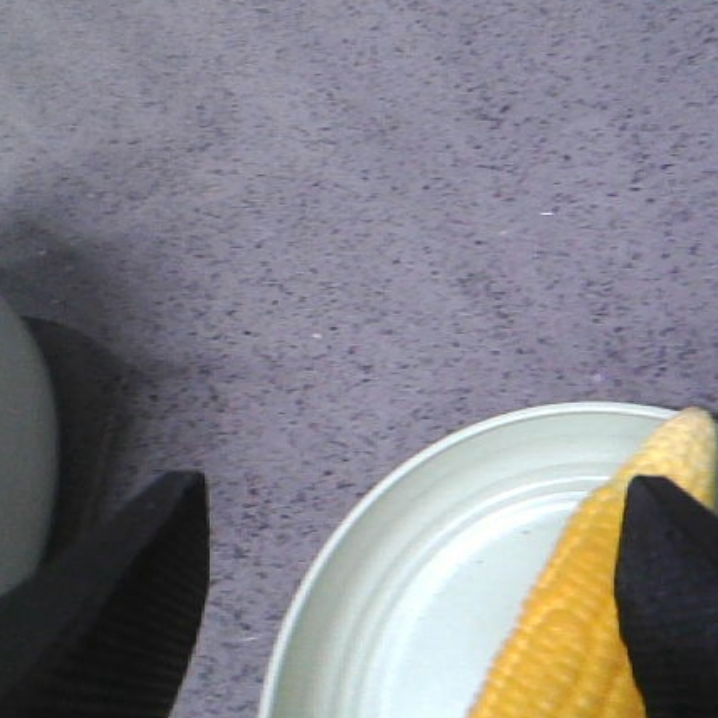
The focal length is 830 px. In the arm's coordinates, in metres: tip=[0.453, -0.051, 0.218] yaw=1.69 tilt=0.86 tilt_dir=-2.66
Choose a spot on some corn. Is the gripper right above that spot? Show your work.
Corn: at (559, 697)
Spot straight below the gripper: (569, 609)
Gap right in the picture ~ -0.003 m
Gap up in the picture ~ -0.020 m
Picture right, in the arm's axes = (cos(yaw), sin(yaw)) = (cos(1.69), sin(1.69)) = (-0.119, 0.993)
Picture up, in the arm's axes = (-sin(yaw), cos(yaw)) = (-0.993, -0.119)
Move = gap right * picture right + gap up * picture up = -0.003 * (-0.119, 0.993) + (-0.020) * (-0.993, -0.119) = (0.020, -0.001) m
Goal = tip + move = (0.453, -0.051) + (0.020, -0.001) = (0.473, -0.052) m
Length of the move = sqrt(0.020**2 + (-0.001)**2) = 0.02002 m
Lined up (within 0.02 m)? 0.02002 >= 0.02, so no
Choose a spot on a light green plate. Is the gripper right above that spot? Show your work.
Light green plate: at (406, 604)
Spot straight below the gripper: (569, 609)
Gap right in the picture ~ -0.061 m
Gap up in the picture ~ 0.006 m
Picture right, in the arm's axes = (cos(yaw), sin(yaw)) = (cos(1.69), sin(1.69)) = (-0.119, 0.993)
Picture up, in the arm's axes = (-sin(yaw), cos(yaw)) = (-0.993, -0.119)
Move = gap right * picture right + gap up * picture up = -0.061 * (-0.119, 0.993) + 0.006 * (-0.993, -0.119) = (0.001, -0.061) m
Goal = tip + move = (0.453, -0.051) + (0.001, -0.061) = (0.454, -0.112) m
Length of the move = sqrt(0.001**2 + (-0.061)**2) = 0.061 m
Lined up (within 0.02 m)? 0.061 >= 0.02, so no
